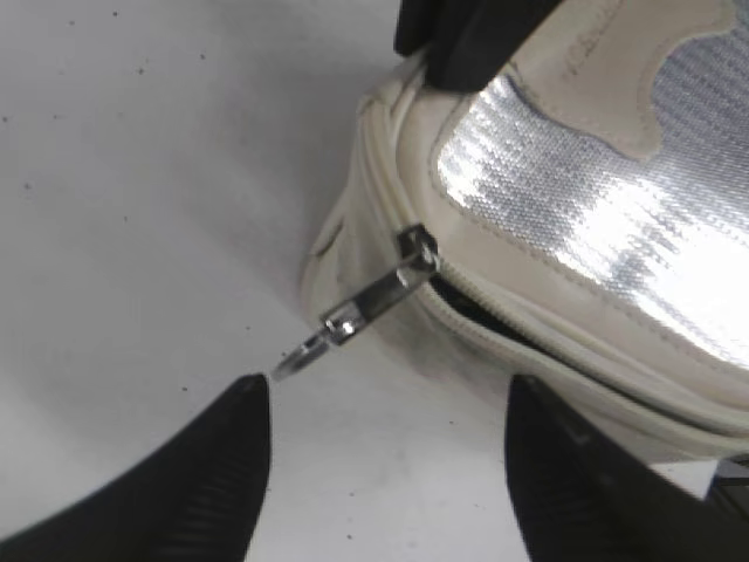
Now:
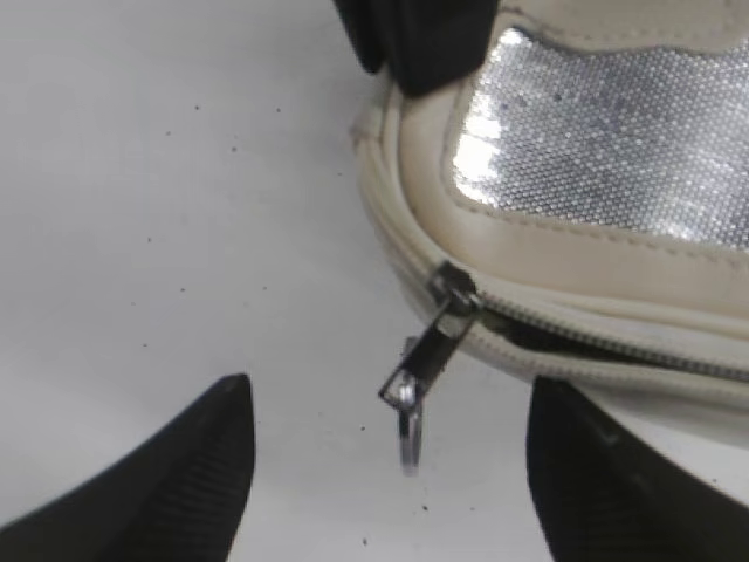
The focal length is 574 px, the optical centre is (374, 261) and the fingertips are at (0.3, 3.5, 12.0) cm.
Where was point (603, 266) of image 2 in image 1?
[523, 272]
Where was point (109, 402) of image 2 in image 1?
out of view
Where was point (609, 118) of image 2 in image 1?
[550, 171]
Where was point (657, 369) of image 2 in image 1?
[542, 357]
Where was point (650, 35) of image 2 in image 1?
[593, 126]
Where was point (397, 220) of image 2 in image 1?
[390, 175]
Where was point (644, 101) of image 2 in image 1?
[576, 169]
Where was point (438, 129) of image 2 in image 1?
[436, 122]
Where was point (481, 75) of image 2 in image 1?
[475, 98]
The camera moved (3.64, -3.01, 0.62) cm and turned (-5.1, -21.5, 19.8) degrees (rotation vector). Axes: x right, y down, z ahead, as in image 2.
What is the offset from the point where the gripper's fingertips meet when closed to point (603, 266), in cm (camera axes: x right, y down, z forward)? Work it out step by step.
In image 1: (523, 272)
Lens distortion: small
With the camera's turn undone = (523, 272) rotated by (5.1, 21.5, -19.8) degrees = (773, 114)
Disparity in x = 773 − 603 = 170 px
Pixels from centre = 773 − 374 = 399 px
Depth = (focal length × move right − pixels from centre × move ahead) ÷ disparity = (574 × 3.64 − 399 × 0.62) ÷ 170 = (2089.36 − 247.38) ÷ 170 = 1841.98 ÷ 170 = 10.8 cm
Right of the camera = (x − centre x) × depth ÷ focal length = (603 − 374) × 10.8 ÷ 574 = 4.3 cm
Down from the camera = (y − centre y) × depth ÷ focal length = (266 − 261) × 10.8 ÷ 574 = 0.1 cm
Offset = (right, down, depth) − fingertips = (4.3, 0.1, 10.8) − (0.3, 3.5, 12.0) = (4.0, -3.4, -1.2) cm
Between the fingers? no
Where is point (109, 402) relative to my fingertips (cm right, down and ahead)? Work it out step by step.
In image 1: out of view, so can't triangulate
Depth by eye ≈ 27.3 cm
Right of the camera = (x − centre x) × depth ÷ focal length = (109 − 374) × 27.3 ÷ 574 = -12.6 cm
Down from the camera = (y − centre y) × depth ÷ focal length = (402 − 261) × 27.3 ÷ 574 = 6.7 cm
Offset = (right, down, depth) − fingertips = (-12.6, 6.7, 27.3) − (0.3, 3.5, 12.0) = (-12.9, 3.2, 15.3) cm
Between the fingers? no
